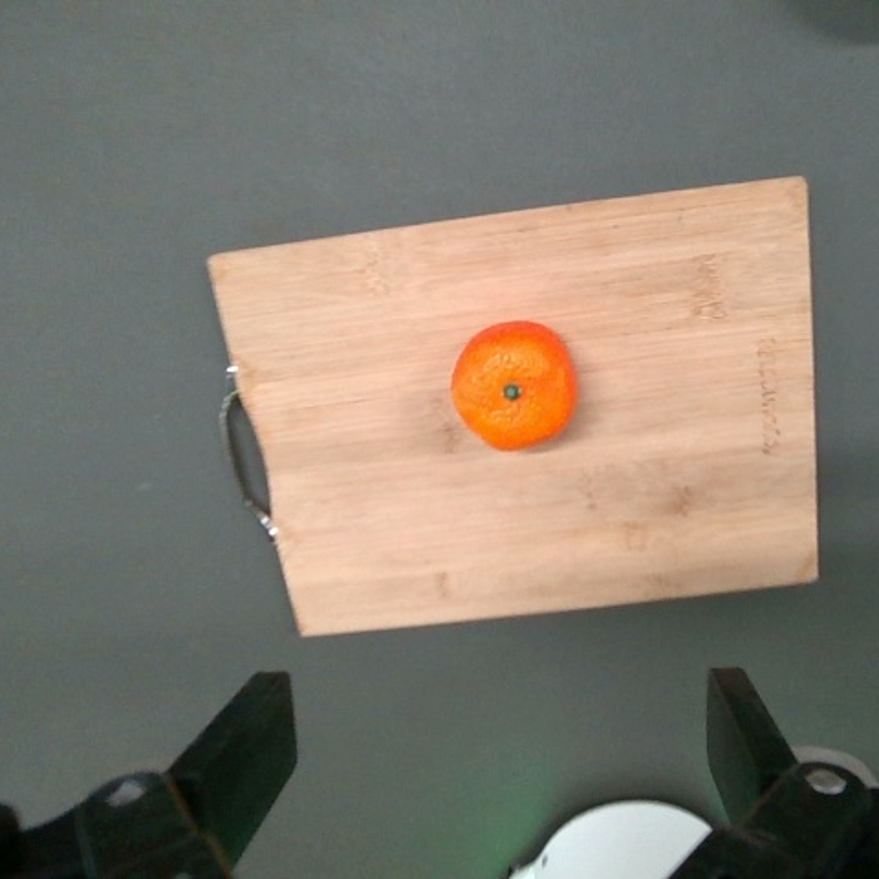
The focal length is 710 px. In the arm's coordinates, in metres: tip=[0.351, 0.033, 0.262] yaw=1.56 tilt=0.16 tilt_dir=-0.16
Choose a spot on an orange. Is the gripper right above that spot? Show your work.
Orange: at (515, 385)
Spot straight below the gripper: (540, 445)
Offset right in the image ≈ -0.009 m
Offset up in the image ≈ 0.045 m
Image right, in the arm's axes = (cos(yaw), sin(yaw)) = (cos(1.56), sin(1.56)) = (0.011, 1.000)
Image up, in the arm's axes = (-sin(yaw), cos(yaw)) = (-1.000, 0.011)
Move = offset right · image right + offset up · image up = -0.009 · (0.011, 1.000) + 0.045 · (-1.000, 0.011) = (-0.045, -0.009) m
New position = tip + move = (0.351, 0.033) + (-0.045, -0.009) = (0.306, 0.024) m
Length of the move = √((-0.045)² + (-0.009)²) = 0.046 m
Lined up (within 0.02 m)? 0.046 ≥ 0.02, so no
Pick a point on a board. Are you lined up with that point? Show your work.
Board: at (674, 493)
Spot straight below the gripper: (540, 445)
Offset right in the image ≈ 0.080 m
Offset up in the image ≈ -0.031 m
Image right, in the arm's axes = (cos(yaw), sin(yaw)) = (cos(1.56), sin(1.56)) = (0.011, 1.000)
Image up, in the arm's axes = (-sin(yaw), cos(yaw)) = (-1.000, 0.011)
Move = offset right · image right + offset up · image up = 0.080 · (0.011, 1.000) + (-0.031) · (-1.000, 0.011) = (0.032, 0.080) m
New position = tip + move = (0.351, 0.033) + (0.032, 0.080) = (0.383, 0.113) m
Length of the move = √(0.032² + 0.080²) = 0.086 m
Lined up (within 0.02 m)? 0.086 ≥ 0.02, so no
